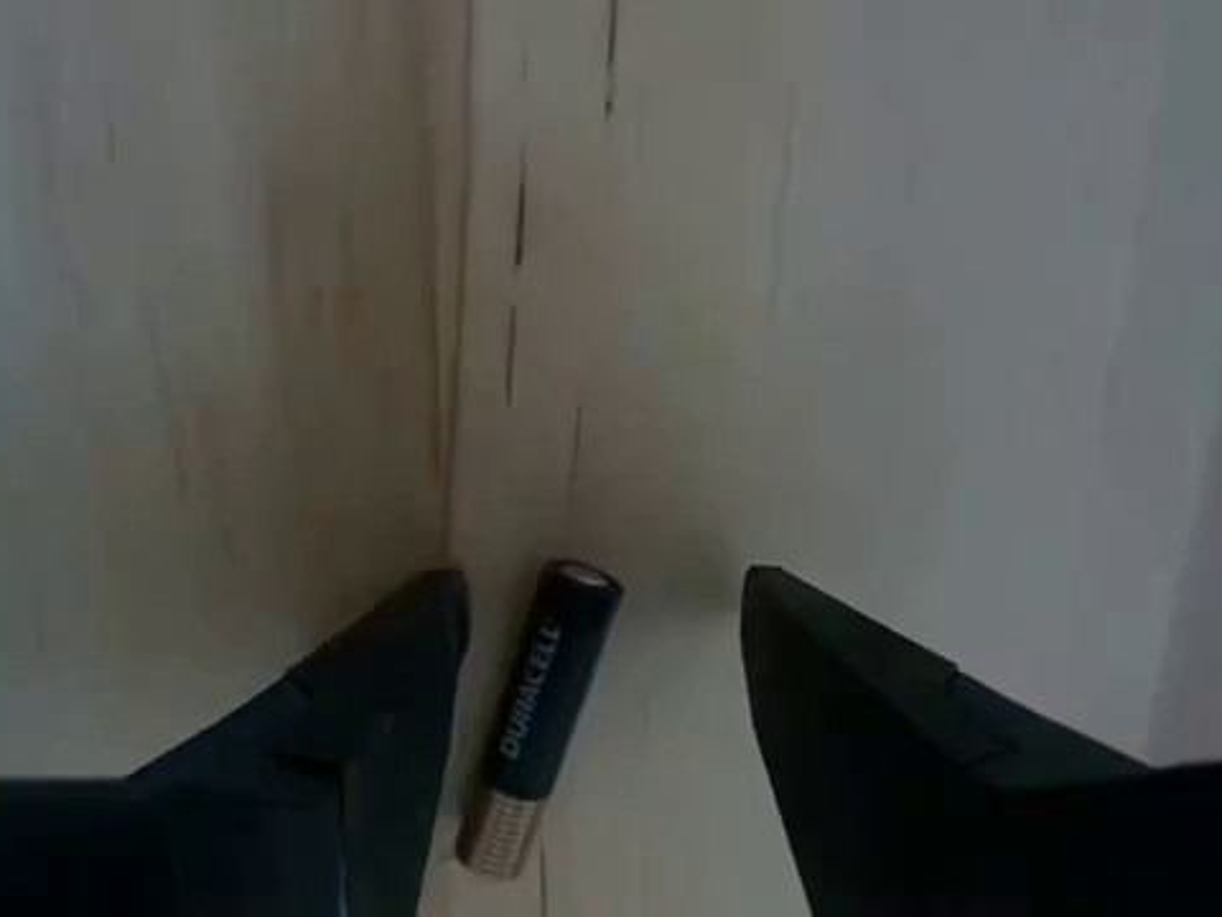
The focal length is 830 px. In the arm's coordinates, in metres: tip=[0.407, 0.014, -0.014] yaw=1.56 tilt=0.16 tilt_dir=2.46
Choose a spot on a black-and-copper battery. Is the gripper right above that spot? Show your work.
Black-and-copper battery: at (579, 589)
Going straight down, the gripper lands at: (583, 603)
Gap right in the image ≈ -0.002 m
Gap up in the image ≈ 0.005 m
Image right, in the arm's axes = (cos(yaw), sin(yaw)) = (cos(1.56), sin(1.56)) = (0.011, 1.000)
Image up, in the arm's axes = (-sin(yaw), cos(yaw)) = (-1.000, 0.011)
Move = gap right · image right + gap up · image up = -0.002 · (0.011, 1.000) + 0.005 · (-1.000, 0.011) = (-0.005, -0.002) m
New position = tip + move = (0.407, 0.014) + (-0.005, -0.002) = (0.402, 0.012) m
Length of the move = √((-0.005)² + (-0.002)²) = 0.005 m
Lined up (within 0.02 m)? 0.005 < 0.02, so yes
